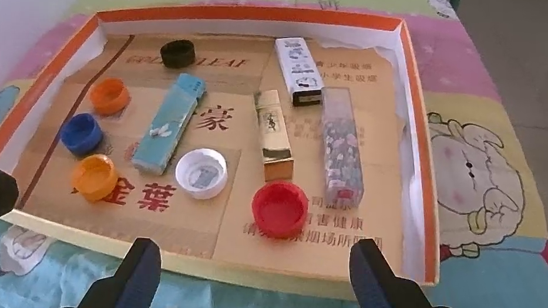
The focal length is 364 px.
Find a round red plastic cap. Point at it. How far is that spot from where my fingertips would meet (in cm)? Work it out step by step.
Where the fingertips would meet: at (261, 248), depth ≈ 12.9 cm
Round red plastic cap: at (280, 206), depth ≈ 20.2 cm
Ahead = object depth - fingertip depth = 20.2 - 12.9 = 7.3 cm
Right of the fingertips ≈ 1.1 cm
Down from the fingertips ≈ -0.4 cm
Total distance = √(ahead² + right² + down²) = √(7.3² + 1.1² + (-0.4)²) = 7.4 cm
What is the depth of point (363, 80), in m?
0.27
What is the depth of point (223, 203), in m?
0.21
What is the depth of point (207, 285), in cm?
17.9
